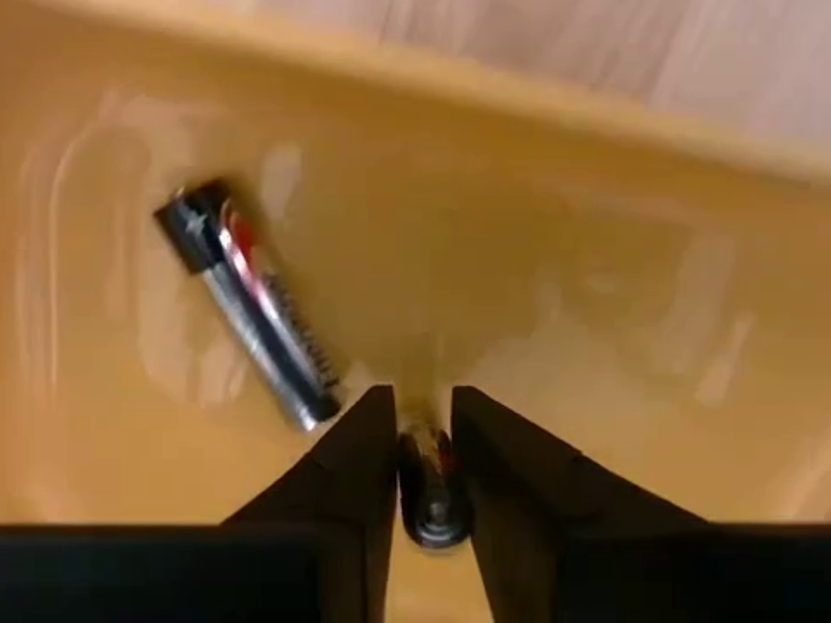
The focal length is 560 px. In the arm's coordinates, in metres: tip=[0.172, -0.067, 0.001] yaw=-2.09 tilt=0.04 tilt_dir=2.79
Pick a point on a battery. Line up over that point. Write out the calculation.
Battery: pixel (430, 490)
Where the gripper would land: (423, 415)
Gap right in the picture ≈ -0.001 m
Gap up in the picture ≈ 0.000 m
Picture right, in the arm's axes = (cos(yaw), sin(yaw)) = (cos(-2.09), sin(-2.09)) = (-0.496, -0.868)
Picture up, in the arm's axes = (-sin(yaw), cos(yaw)) = (0.868, -0.496)
Move = gap right * picture right + gap up * picture up = -0.001 * (-0.496, -0.868) + 0.000 * (0.868, -0.496) = (0.000, 0.001) m
Goal = tip + move = (0.172, -0.067) + (0.000, 0.001) = (0.172, -0.066) m
Distance to move = sqrt(0.000^2 + 0.001^2) = 0.001 m
Lined up before the move (within 0.02 m)? 0.001 < 0.02, so yes
